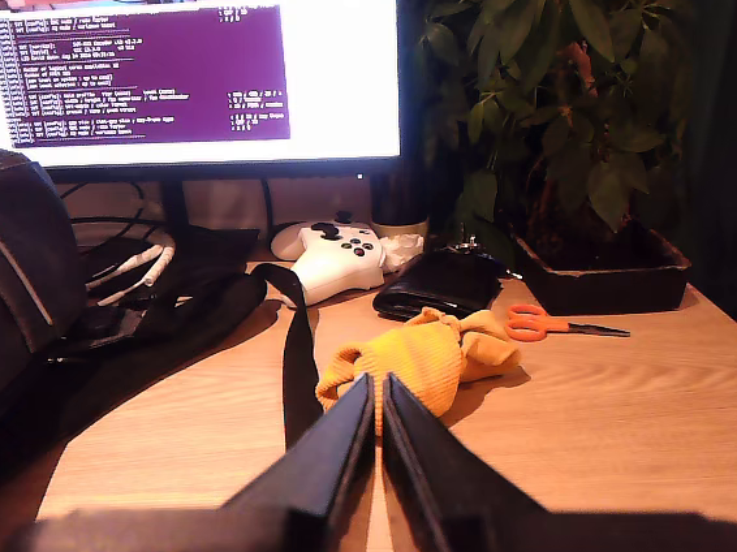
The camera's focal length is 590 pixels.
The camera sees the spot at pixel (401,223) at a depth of 23.9in.
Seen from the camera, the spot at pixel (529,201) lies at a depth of 22.1in.
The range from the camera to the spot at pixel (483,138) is 21.9in.
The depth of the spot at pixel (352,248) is 22.3in.
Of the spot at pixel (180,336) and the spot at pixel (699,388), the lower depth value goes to the spot at pixel (699,388).
